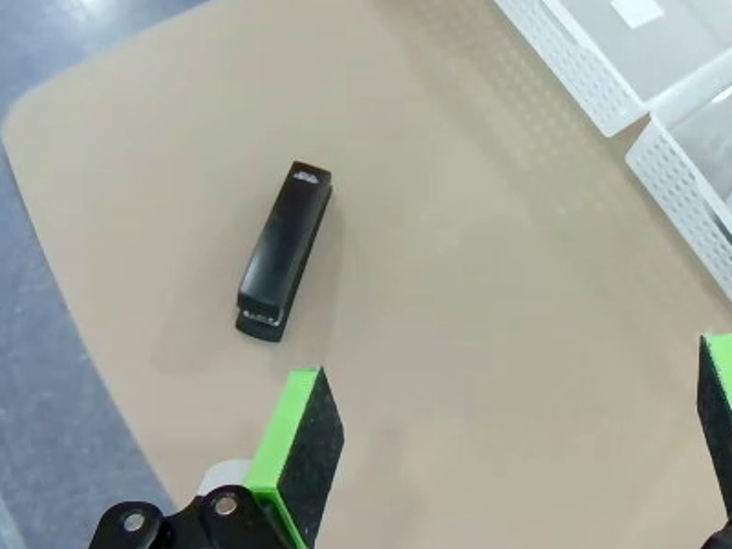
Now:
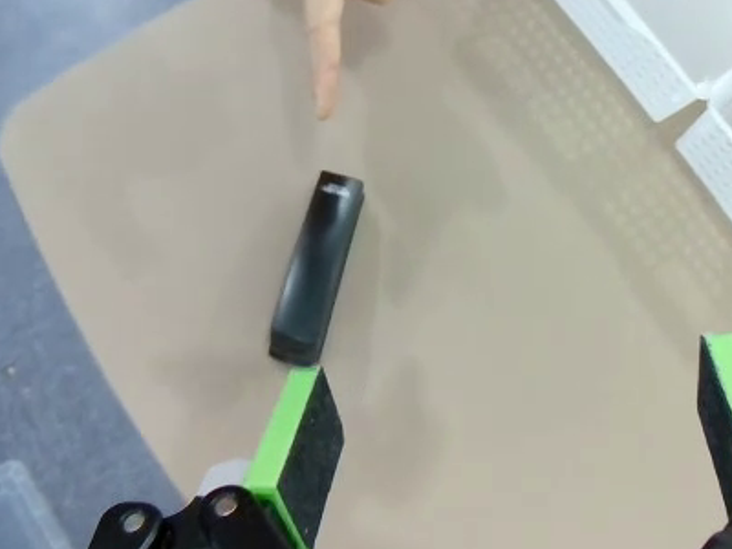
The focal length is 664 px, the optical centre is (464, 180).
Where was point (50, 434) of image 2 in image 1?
[23, 455]
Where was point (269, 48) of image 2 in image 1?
[253, 58]
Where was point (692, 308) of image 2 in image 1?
[640, 307]
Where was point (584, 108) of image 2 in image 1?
[539, 123]
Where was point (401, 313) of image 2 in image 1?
[362, 298]
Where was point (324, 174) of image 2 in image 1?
[296, 164]
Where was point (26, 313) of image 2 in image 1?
[6, 335]
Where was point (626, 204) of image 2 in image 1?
[577, 209]
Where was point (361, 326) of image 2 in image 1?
[324, 308]
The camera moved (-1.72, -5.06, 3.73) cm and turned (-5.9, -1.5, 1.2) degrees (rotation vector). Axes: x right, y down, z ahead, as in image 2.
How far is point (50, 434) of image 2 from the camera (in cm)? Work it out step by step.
In image 1: (23, 455)
Lens distortion: too large to triangulate
Estimated depth ≈ 107.4 cm
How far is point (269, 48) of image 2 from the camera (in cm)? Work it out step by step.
In image 1: (253, 58)
Lens distortion: too large to triangulate
Estimated depth ≈ 46.2 cm
